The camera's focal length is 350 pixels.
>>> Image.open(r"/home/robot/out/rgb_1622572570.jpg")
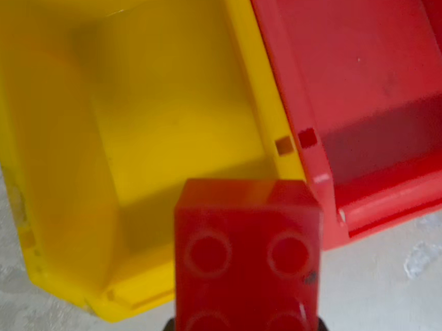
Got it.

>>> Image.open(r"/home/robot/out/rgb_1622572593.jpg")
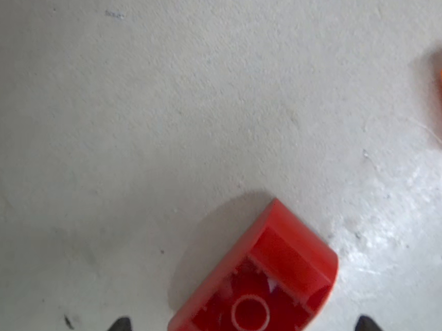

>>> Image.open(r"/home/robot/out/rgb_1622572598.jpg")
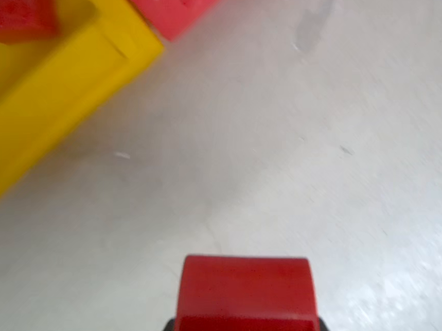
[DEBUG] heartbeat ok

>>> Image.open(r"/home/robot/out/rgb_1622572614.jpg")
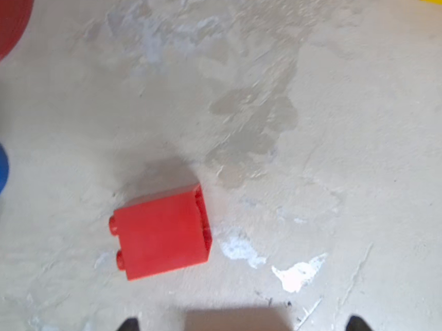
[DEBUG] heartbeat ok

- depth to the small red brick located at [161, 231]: 16 centimetres
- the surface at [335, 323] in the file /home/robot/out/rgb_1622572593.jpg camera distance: 14 centimetres
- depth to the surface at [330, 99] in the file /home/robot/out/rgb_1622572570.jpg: 20 centimetres
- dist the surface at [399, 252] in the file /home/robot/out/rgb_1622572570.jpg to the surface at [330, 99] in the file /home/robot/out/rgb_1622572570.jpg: 10 centimetres
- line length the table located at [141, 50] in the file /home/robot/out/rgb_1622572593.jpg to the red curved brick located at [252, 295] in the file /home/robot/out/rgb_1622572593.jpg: 9 centimetres
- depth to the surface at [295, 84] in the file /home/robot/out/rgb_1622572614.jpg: 19 centimetres
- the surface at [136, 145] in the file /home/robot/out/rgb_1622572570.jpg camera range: 22 centimetres
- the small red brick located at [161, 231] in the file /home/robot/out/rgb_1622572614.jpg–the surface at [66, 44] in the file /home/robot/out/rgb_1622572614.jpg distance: 11 centimetres
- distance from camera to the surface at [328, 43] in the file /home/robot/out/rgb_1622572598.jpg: 17 centimetres
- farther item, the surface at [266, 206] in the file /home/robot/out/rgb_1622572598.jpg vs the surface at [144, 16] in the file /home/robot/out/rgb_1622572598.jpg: the surface at [266, 206] in the file /home/robot/out/rgb_1622572598.jpg
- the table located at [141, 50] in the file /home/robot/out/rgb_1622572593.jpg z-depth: 13 centimetres
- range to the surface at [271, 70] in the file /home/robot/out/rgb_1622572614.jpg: 19 centimetres
